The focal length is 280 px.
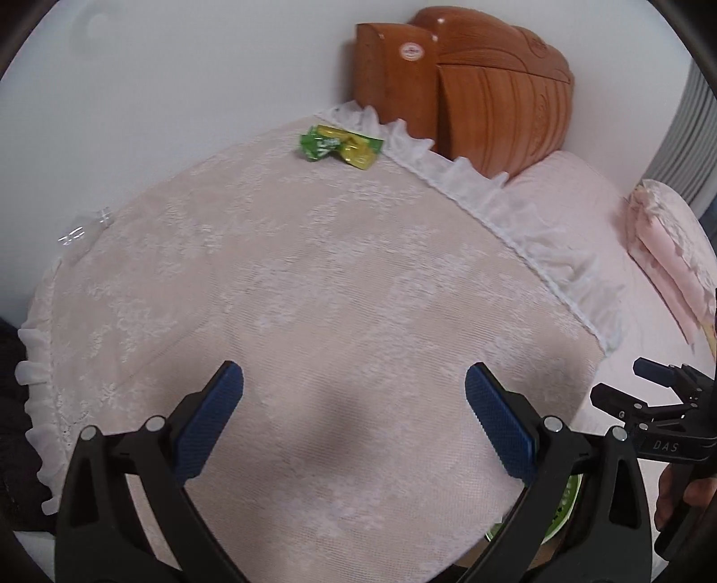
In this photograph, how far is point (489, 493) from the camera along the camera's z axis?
152mm

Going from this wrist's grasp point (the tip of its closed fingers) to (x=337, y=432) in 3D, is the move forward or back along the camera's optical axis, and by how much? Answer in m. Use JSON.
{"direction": "forward", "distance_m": 0.055}

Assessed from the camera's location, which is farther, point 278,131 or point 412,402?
point 278,131

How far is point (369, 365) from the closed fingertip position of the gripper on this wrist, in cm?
8.7

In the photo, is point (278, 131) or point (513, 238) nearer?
point (513, 238)

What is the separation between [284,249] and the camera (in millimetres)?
277

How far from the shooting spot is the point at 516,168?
2.695 feet

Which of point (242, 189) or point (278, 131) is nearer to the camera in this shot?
point (242, 189)

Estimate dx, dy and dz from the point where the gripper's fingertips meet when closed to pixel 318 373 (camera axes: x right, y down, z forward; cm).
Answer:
(-2.7, 2.9, 7.9)

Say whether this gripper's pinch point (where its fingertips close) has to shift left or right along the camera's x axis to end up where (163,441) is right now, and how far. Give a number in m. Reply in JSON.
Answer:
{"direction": "left", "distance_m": 0.054}

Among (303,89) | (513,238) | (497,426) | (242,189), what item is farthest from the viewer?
(303,89)

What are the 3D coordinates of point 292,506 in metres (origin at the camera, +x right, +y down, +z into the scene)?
(-0.044, 0.156, 0.153)

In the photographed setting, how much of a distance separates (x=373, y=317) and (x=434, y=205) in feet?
0.552

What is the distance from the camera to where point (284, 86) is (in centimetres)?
36.9

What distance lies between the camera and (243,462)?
0.170 m

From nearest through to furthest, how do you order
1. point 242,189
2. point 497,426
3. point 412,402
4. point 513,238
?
point 497,426 < point 412,402 < point 513,238 < point 242,189

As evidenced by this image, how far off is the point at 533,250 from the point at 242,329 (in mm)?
316

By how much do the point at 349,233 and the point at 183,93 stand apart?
33.9 centimetres

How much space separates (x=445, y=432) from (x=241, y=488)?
0.162 meters

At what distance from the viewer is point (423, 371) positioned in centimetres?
20.9

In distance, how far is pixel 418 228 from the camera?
0.291 meters

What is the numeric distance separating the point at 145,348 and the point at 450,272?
1.034 ft

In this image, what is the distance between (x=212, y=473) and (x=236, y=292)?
0.167 meters

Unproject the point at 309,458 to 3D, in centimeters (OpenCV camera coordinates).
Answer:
(-3.2, 12.1, 17.4)

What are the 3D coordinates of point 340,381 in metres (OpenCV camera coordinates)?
(-0.010, 0.069, 0.206)

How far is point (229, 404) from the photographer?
0.094m

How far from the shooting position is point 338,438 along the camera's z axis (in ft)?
0.599
